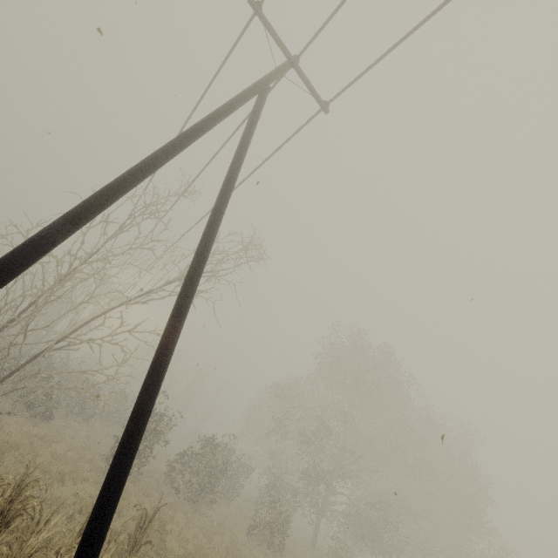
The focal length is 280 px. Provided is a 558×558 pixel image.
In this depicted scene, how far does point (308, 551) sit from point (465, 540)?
12.0 meters

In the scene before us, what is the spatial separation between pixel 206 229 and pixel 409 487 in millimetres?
29645

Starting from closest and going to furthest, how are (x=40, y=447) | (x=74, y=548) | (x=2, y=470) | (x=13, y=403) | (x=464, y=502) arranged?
(x=74, y=548)
(x=2, y=470)
(x=40, y=447)
(x=13, y=403)
(x=464, y=502)

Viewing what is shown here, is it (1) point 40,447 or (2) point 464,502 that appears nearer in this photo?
(1) point 40,447

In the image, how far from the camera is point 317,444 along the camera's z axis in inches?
827

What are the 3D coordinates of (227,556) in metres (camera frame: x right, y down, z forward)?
(-2.26, 12.08, 12.14)

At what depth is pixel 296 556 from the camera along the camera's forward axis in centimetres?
1647

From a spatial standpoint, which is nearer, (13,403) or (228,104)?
(228,104)

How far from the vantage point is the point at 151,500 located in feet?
43.6

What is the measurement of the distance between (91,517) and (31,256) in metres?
3.17

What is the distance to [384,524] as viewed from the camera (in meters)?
19.9

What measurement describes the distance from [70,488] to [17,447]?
3362 millimetres

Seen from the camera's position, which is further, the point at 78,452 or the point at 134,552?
the point at 78,452

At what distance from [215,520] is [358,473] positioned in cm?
1055

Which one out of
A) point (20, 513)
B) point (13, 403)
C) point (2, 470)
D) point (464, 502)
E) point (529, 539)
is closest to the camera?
point (20, 513)

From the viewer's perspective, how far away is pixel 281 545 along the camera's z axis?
15.8 m

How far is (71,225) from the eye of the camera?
3637mm

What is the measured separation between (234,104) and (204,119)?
2.84 ft

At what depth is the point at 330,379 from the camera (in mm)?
26391

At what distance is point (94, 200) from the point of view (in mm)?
3834

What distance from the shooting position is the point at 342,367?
2497 centimetres
